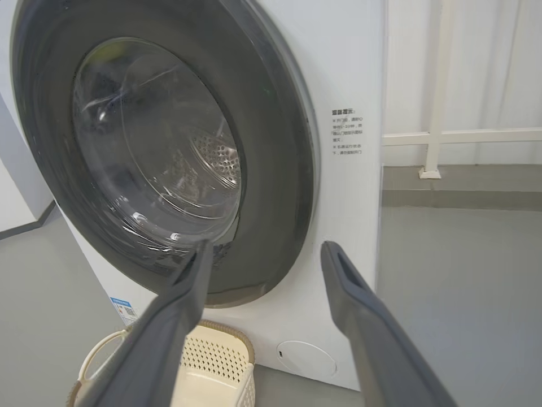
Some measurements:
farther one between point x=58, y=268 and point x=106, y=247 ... point x=58, y=268
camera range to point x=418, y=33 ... 33.3 in
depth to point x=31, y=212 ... 51.5 in
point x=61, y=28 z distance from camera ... 11.6 in
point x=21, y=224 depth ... 51.1 in
